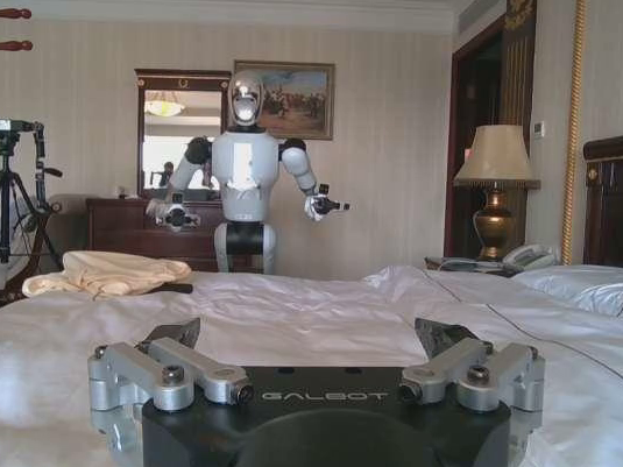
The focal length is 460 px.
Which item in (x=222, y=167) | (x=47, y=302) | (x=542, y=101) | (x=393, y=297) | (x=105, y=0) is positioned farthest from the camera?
(x=105, y=0)

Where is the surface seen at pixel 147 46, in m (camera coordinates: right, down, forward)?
(-1.296, -1.483, 3.494)

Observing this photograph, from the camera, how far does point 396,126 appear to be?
3.707m

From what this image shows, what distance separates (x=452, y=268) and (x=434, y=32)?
2306 mm

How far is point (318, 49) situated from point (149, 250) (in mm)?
2042

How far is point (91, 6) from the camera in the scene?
11.254ft

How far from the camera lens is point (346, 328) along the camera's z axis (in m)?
1.065

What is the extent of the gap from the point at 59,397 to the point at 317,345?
1.592 feet

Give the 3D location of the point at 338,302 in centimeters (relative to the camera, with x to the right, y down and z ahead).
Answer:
(8.0, 20.9, 140.3)

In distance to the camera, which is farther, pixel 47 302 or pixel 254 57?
pixel 254 57

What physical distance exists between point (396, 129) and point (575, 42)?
1.620 meters

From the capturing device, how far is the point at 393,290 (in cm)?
149.9

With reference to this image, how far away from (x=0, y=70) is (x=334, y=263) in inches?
120.60

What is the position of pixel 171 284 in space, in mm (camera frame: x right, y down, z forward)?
(-447, 164, 1442)

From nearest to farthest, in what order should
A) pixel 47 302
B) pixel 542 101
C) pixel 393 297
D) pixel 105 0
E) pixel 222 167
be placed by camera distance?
pixel 47 302
pixel 393 297
pixel 222 167
pixel 542 101
pixel 105 0

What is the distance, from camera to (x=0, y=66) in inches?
134.04

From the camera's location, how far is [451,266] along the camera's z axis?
7.655 ft

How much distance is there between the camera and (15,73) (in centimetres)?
342.0

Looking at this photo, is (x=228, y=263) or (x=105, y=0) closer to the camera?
(x=228, y=263)

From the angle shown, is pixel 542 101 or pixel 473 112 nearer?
pixel 542 101

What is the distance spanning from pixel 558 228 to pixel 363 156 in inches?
67.29

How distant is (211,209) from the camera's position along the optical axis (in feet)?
10.624

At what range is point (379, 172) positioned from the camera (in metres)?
3.725
